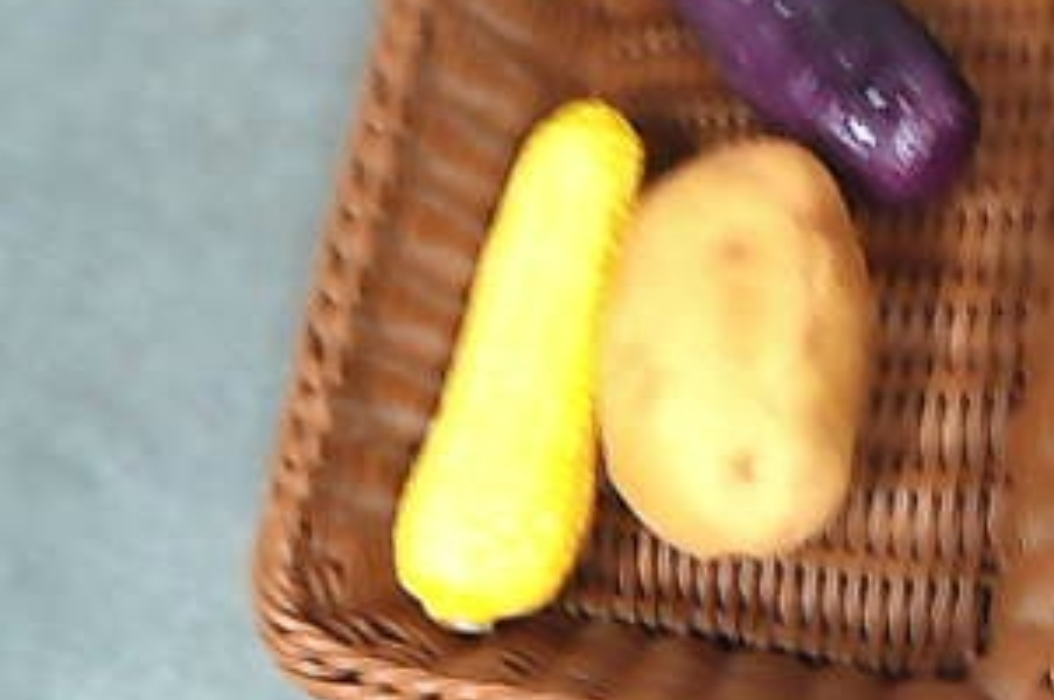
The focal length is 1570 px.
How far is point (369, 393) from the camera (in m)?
0.382
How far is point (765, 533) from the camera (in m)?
0.345
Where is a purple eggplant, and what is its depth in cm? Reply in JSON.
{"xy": [821, 50], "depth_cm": 35.5}
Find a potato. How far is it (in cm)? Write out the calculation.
Pixel: (737, 341)
Endpoints: (737, 145), (737, 554)
Apparent span = 554 - 145 = 409 px
Actual span ~ 8.9 cm
Depth = focal length * actual span / apparent span = 1570 * 8.9 / 409 = 34.2 cm
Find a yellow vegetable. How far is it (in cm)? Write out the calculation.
Pixel: (495, 512)
Endpoints: (455, 627), (623, 119)
Apparent span = sqrt((623 - 455)**2 + (627 - 119)**2) = 535 px
Actual span ~ 12.9 cm
Depth = focal length * actual span / apparent span = 1570 * 12.9 / 535 = 37.9 cm
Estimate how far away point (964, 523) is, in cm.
36.7
